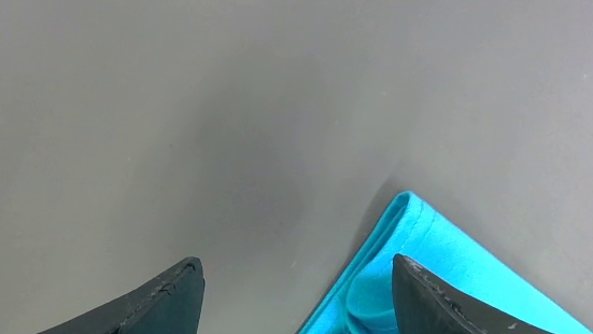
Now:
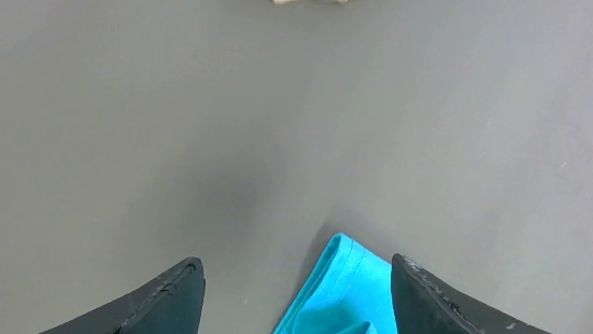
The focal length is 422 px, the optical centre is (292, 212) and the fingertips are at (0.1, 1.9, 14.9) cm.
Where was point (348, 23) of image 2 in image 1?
out of view
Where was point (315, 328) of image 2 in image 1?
[374, 297]
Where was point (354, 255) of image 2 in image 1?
[424, 217]
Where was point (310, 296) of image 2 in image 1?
[370, 261]
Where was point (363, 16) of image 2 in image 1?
out of view
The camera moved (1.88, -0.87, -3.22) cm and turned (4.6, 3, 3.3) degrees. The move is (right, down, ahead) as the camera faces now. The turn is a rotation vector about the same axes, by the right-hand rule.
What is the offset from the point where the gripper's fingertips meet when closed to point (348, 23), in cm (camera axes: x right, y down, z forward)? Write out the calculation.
In image 1: out of view, so can't triangulate
Depth by eye: about 27.5 cm
Right of the camera: about 3.6 cm
Down from the camera: about -12.5 cm
Offset = (right, down, depth) - fingertips = (3.6, -12.5, 27.5) - (0.1, 1.9, 14.9) = (3.5, -14.4, 12.6) cm
Between the fingers? no
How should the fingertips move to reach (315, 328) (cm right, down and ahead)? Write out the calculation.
In image 1: (374, 297)
Lens distortion: small
Corrected for the turn = (374, 297) rotated by (-4.6, -3, -3.3) degrees = (358, 328)
Disparity in x = 358 - 315 = 43 px
Pixels from centre = 358 - 292 = 66 px
Depth = (focal length * move right - pixels from centre * move ahead) / disparity = (422 * 1.88 - 66 * (-3.22)) / 43 = (793.36 - (-212.52)) / 43 = 1005.88 / 43 = 23.4 cm
Right of the camera = (x - centre x) * depth / focal length = (315 - 292) * 23.4 / 422 = 1.3 cm
Down from the camera = (y - centre y) * depth / focal length = (328 - 212) * 23.4 / 422 = 6.4 cm
Offset = (right, down, depth) - fingertips = (1.3, 6.4, 23.4) - (0.1, 1.9, 14.9) = (1.2, 4.5, 8.5) cm
Between the fingers? no
